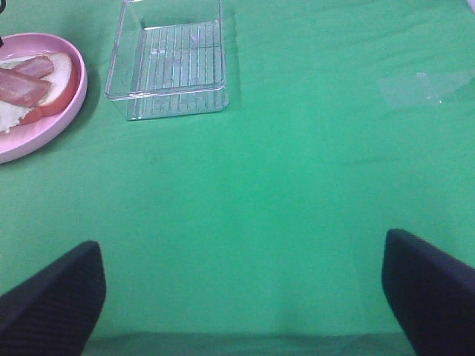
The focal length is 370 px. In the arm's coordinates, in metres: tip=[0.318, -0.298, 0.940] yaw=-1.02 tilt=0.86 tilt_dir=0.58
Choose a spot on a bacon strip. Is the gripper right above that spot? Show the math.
Bacon strip: at (20, 89)
Going straight down, the gripper lands at: (239, 325)
Error right in the image ~ -0.254 m
Error up in the image ~ 0.255 m
Image right, in the arm's axes = (cos(yaw), sin(yaw)) = (cos(-1.02), sin(-1.02)) = (0.523, -0.852)
Image up, in the arm's axes = (-sin(yaw), cos(yaw)) = (0.852, 0.523)
Move = error right * image right + error up * image up = -0.254 * (0.523, -0.852) + 0.255 * (0.852, 0.523) = (0.084, 0.350) m
Target = tip + move = (0.318, -0.298) + (0.084, 0.350) = (0.402, 0.052) m
Distance to move = sqrt(0.084**2 + 0.350**2) = 0.360 m
Lined up (within 0.02 m)? 0.360 >= 0.02, so no
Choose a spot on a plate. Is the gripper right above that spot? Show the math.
Plate: at (24, 139)
Going straight down, the gripper lands at: (239, 325)
Error right in the image ~ -0.244 m
Error up in the image ~ 0.198 m
Image right, in the arm's axes = (cos(yaw), sin(yaw)) = (cos(-1.02), sin(-1.02)) = (0.523, -0.852)
Image up, in the arm's axes = (-sin(yaw), cos(yaw)) = (0.852, 0.523)
Move = error right * image right + error up * image up = -0.244 * (0.523, -0.852) + 0.198 * (0.852, 0.523) = (0.041, 0.311) m
Target = tip + move = (0.318, -0.298) + (0.041, 0.311) = (0.359, 0.013) m
Distance to move = sqrt(0.041**2 + 0.311**2) = 0.314 m
Lined up (within 0.02 m)? 0.314 >= 0.02, so no
